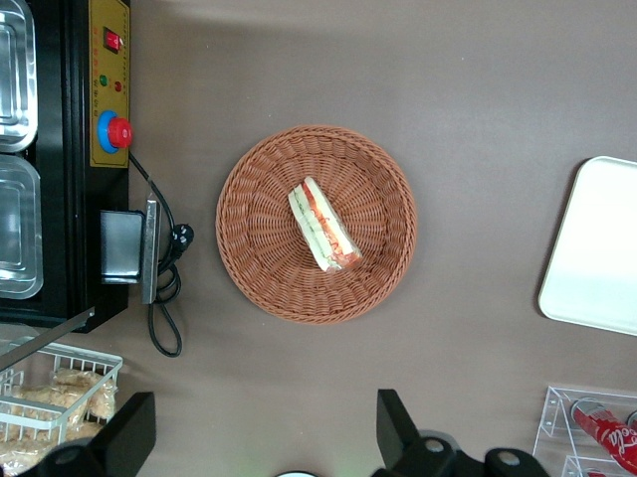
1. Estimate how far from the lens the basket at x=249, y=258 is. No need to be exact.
About 60 cm.
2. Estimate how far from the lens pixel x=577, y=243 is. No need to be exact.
About 61 cm.
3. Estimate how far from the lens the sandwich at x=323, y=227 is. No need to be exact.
About 52 cm.
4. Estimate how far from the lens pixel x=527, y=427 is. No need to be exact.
About 66 cm.
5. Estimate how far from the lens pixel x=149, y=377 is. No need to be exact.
About 67 cm.
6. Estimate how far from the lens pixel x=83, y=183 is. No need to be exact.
About 49 cm.
